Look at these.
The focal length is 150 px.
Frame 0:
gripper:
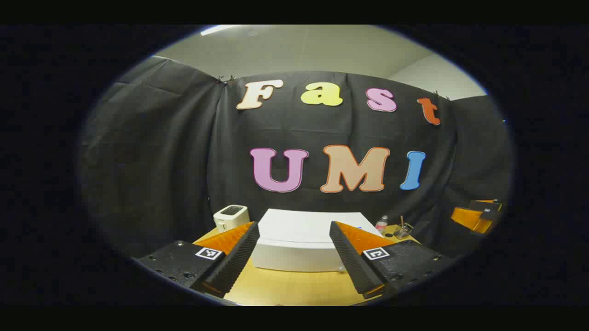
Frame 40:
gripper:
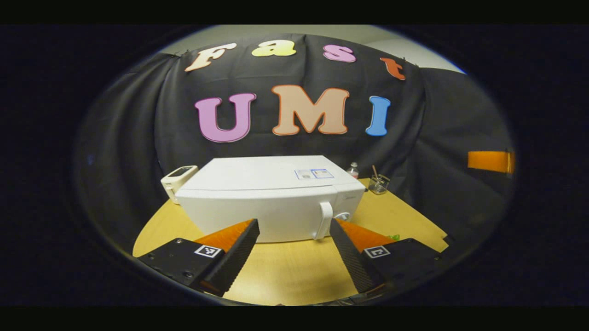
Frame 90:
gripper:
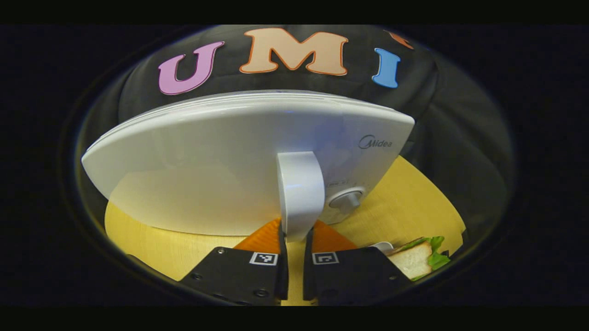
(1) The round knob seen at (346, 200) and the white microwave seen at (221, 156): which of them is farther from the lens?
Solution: The round knob.
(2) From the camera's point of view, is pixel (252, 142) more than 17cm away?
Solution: No.
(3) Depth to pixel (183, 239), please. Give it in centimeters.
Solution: About 17.1cm.
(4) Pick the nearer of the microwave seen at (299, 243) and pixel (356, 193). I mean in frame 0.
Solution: The microwave seen at (299, 243).
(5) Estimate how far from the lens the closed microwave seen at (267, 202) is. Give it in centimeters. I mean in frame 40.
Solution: About 27.9cm.
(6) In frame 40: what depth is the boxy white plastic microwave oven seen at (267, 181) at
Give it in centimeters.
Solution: About 32.8cm.
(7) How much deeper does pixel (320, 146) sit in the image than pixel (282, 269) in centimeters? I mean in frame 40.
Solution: About 43.5cm.
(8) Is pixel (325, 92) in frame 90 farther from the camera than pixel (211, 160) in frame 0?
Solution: No.
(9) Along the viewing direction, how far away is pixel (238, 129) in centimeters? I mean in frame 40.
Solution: About 64.6cm.
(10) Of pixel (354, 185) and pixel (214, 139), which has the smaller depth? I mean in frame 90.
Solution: Pixel (214, 139).
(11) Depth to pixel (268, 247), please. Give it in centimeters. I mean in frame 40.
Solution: About 37.0cm.
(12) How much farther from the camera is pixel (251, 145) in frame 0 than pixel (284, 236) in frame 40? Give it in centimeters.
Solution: 46.3cm.
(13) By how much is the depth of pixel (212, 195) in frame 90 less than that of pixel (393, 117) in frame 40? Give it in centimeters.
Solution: 54.1cm.
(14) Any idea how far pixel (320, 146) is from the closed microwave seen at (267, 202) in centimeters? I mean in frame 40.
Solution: About 53.2cm.
